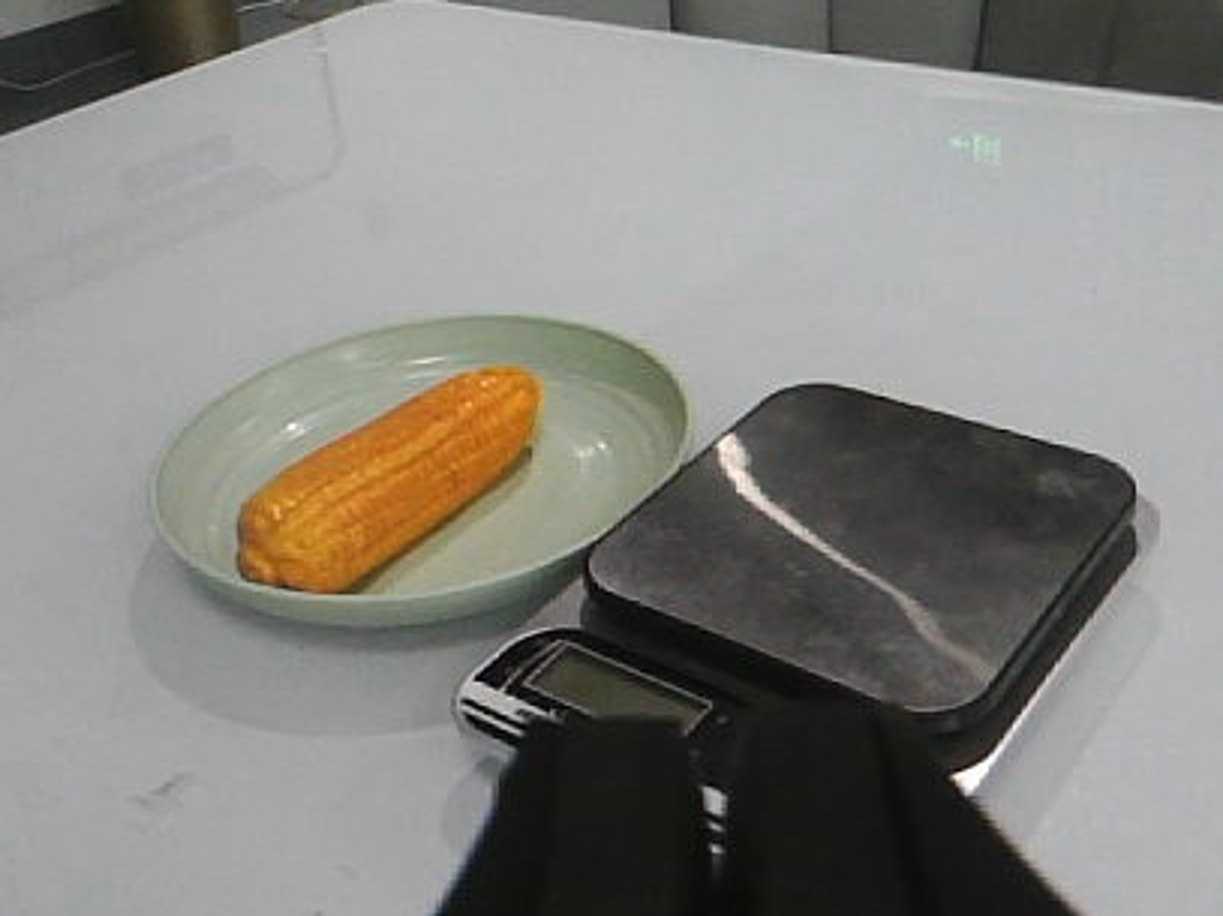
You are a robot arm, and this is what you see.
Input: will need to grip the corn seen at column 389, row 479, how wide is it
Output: roughly 4.4 centimeters
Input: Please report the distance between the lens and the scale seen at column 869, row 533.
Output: roughly 45.9 centimeters
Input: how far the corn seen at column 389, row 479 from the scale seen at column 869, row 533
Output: roughly 16.6 centimeters
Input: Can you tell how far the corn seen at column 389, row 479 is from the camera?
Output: roughly 50.6 centimeters
